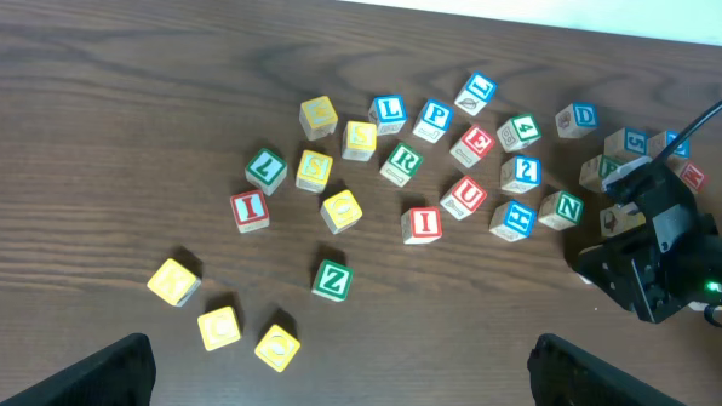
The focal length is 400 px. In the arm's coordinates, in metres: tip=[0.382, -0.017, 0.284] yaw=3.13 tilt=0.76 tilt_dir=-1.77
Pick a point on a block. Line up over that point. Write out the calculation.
Block: pixel (278, 347)
Spot straight below the gripper: (284, 341)
Error right in the picture ≈ -0.005 m
Error up in the picture ≈ -0.005 m
Picture right, in the arm's axes = (cos(yaw), sin(yaw)) = (cos(3.13), sin(3.13)) = (-1.000, 0.012)
Picture up, in the arm's axes = (-sin(yaw), cos(yaw)) = (-0.012, -1.000)
Move = error right × picture right + error up × picture up = -0.005 × (-1.000, 0.012) + (-0.005) × (-0.012, -1.000) = (0.005, 0.005) m
New position = tip + move = (0.382, -0.017) + (0.005, 0.005) = (0.387, -0.012) m
Length of the move = √(0.005² + 0.005²) = 0.007 m
Already lined up (within 0.02 m)? 0.007 < 0.02, so yes
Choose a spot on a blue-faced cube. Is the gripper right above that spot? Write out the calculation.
Blue-faced cube: pixel (388, 115)
Spot straight below the gripper: (284, 341)
Error right in the picture ≈ 0.098 m
Error up in the picture ≈ 0.226 m
Picture right, in the arm's axes = (cos(yaw), sin(yaw)) = (cos(3.13), sin(3.13)) = (-1.000, 0.012)
Picture up, in the arm's axes = (-sin(yaw), cos(yaw)) = (-0.012, -1.000)
Move = error right × picture right + error up × picture up = 0.098 × (-1.000, 0.012) + 0.226 × (-0.012, -1.000) = (-0.101, -0.225) m
New position = tip + move = (0.382, -0.017) + (-0.101, -0.225) = (0.281, -0.242) m
Length of the move = √((-0.101)² + (-0.225)²) = 0.247 m
Lined up (within 0.02 m)? 0.247 ≥ 0.02, so no
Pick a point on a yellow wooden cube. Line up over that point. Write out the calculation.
Yellow wooden cube: pixel (218, 325)
Spot straight below the gripper: (284, 341)
Error right in the picture ≈ -0.056 m
Error up in the picture ≈ 0.012 m
Picture right, in the arm's axes = (cos(yaw), sin(yaw)) = (cos(3.13), sin(3.13)) = (-1.000, 0.012)
Picture up, in the arm's axes = (-sin(yaw), cos(yaw)) = (-0.012, -1.000)
Move = error right × picture right + error up × picture up = -0.056 × (-1.000, 0.012) + 0.012 × (-0.012, -1.000) = (0.056, -0.013) m
New position = tip + move = (0.382, -0.017) + (0.056, -0.013) = (0.438, -0.030) m
Length of the move = √(0.056² + (-0.013)²) = 0.057 m
Already lined up (within 0.02 m)? 0.057 ≥ 0.02, so no
